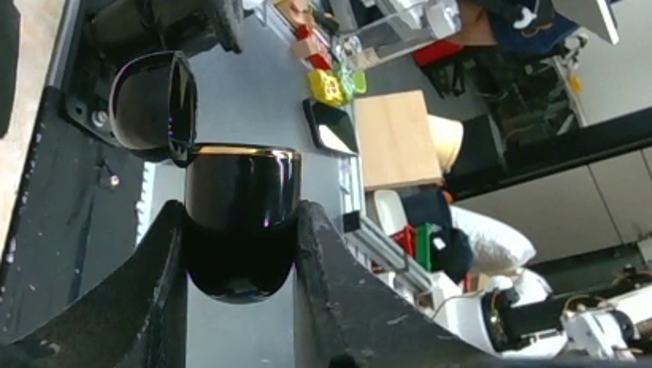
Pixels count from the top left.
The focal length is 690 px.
Comparing pixel (338,205) and pixel (456,245), the smaller distance from the camera belongs to pixel (338,205).
Pixel (362,200) has a depth from the camera of 105 centimeters.
The z-distance from the camera to pixel (251,154) is 12 centimeters.
Measured point to point, pixel (251,154) and pixel (362,200) are 93 centimeters apart.
Looking at pixel (110,138) and pixel (392,124), what sits nearer the lens is pixel (110,138).
In camera coordinates, pixel (562,159) has a depth of 432 centimeters.
